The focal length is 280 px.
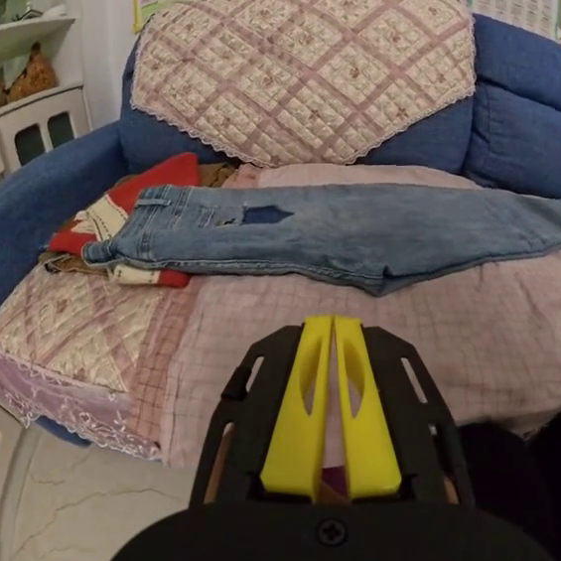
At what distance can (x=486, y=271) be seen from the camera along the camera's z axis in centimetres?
41.5

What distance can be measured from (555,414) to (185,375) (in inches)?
20.28

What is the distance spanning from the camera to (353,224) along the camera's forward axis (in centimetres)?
52.6

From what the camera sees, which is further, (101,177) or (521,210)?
(101,177)

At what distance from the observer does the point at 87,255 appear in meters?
0.42

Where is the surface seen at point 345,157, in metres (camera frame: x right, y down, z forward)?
(0.177, -0.369, 0.782)

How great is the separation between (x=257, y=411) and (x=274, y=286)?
0.33 m

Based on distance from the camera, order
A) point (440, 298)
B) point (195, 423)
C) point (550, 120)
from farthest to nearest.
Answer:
point (550, 120) > point (440, 298) > point (195, 423)

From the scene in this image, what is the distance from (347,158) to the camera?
0.78m

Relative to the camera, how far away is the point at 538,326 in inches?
11.89

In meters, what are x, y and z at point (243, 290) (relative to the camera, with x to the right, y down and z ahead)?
(-0.053, 0.013, 0.402)

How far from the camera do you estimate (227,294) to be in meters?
0.40

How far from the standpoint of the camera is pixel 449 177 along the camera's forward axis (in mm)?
732

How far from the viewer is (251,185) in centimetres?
72.5

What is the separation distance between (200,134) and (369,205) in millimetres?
566

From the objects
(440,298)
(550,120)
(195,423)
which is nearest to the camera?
(195,423)

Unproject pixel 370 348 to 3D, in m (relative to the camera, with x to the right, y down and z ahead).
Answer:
(0.033, 0.024, 0.097)

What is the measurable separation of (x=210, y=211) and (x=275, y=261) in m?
0.24

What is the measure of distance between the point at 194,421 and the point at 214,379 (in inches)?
2.15

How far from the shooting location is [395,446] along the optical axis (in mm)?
61

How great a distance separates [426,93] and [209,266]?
760 mm

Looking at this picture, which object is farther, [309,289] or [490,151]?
[490,151]

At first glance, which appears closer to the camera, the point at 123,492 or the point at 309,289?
the point at 309,289
